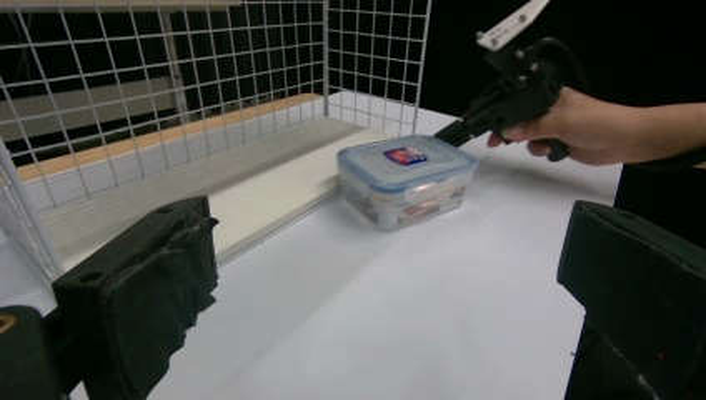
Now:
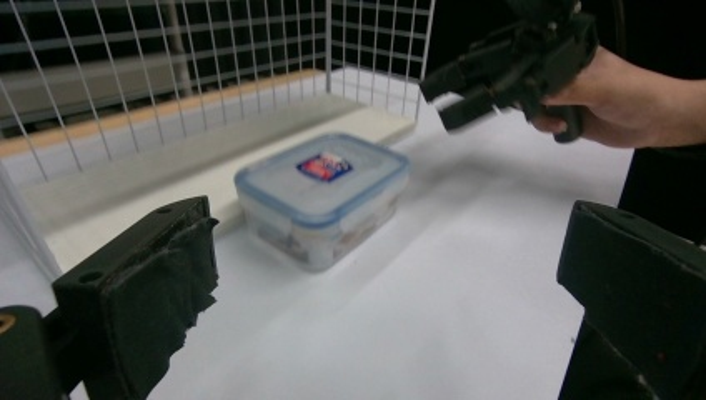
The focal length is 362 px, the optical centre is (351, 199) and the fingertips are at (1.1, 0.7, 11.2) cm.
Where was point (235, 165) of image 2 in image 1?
[240, 189]
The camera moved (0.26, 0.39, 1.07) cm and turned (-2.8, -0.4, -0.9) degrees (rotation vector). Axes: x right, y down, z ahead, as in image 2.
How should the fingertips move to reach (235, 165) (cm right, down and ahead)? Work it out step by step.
Same point in image 1: (240, 189)
Lens distortion: small
Without the rotation = (240, 189) rotated by (2.8, 0.4, 0.9) degrees = (243, 170)
Parallax in x = 243 − 235 = 8 px, too small to triangulate
Depth by eye ≈ 34.6 cm
Right of the camera = (x − centre x) × depth / focal length = (235 − 351) × 34.6 / 362 = -11.1 cm
Down from the camera = (y − centre y) × depth / focal length = (165 − 199) × 34.6 / 362 = -3.2 cm
Offset = (right, down, depth) − fingertips = (-11.1, -3.2, 34.6) − (1.1, 0.7, 11.2) = (-12.2, -3.9, 23.4) cm
Between the fingers? no
